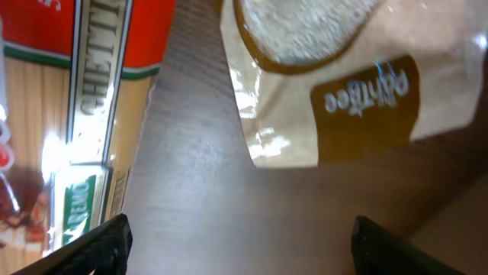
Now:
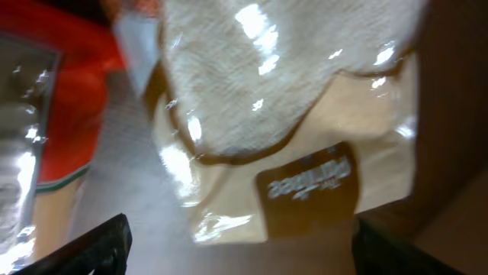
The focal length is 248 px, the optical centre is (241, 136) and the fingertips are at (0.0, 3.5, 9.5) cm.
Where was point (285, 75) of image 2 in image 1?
out of view
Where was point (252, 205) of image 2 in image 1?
[307, 120]
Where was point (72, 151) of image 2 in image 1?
[149, 41]
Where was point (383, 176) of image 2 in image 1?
[445, 95]
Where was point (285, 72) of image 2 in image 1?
out of view
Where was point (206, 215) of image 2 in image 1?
[261, 130]
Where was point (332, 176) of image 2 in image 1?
[389, 92]
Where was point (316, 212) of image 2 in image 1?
[371, 133]
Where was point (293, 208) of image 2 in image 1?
[347, 125]
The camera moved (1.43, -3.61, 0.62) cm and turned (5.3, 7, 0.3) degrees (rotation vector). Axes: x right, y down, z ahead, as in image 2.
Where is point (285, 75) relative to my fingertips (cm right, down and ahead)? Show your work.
Match in image 1: out of view, so can't triangulate
Estimated depth: about 11.5 cm
Right of the camera = (x - centre x) * depth / focal length = (285 - 241) * 11.5 / 248 = 2.0 cm
Down from the camera = (y - centre y) * depth / focal length = (75 - 136) * 11.5 / 248 = -2.8 cm
Offset = (right, down, depth) - fingertips = (2.0, -2.8, 11.5) - (0.0, 3.5, 9.5) = (2.0, -6.3, 2.0) cm
Between the fingers? no
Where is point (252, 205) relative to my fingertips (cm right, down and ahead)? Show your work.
Match in image 1: (307, 120)
Lens distortion: small
Corrected for the turn = (307, 120) rotated by (-5.3, -7, -0.3) degrees = (275, 143)
Disparity in y = 143 - 205 = -62 px
Pixels from centre = 143 - 136 = 7 px
Depth = (focal length * move down - pixels from centre * move ahead) / disparity = (248 * (-3.61) - 7 * 0.62) / (-62) = (-895.28 - 4.34) / (-62) = -899.62 / (-62) = 14.5 cm
Right of the camera = (x - centre x) * depth / focal length = (252 - 241) * 14.5 / 248 = 0.6 cm
Down from the camera = (y - centre y) * depth / focal length = (205 - 136) * 14.5 / 248 = 4.0 cm
Offset = (right, down, depth) - fingertips = (0.6, 4.0, 14.5) - (0.0, 3.5, 9.5) = (0.6, 0.5, 5.0) cm
Between the fingers? no
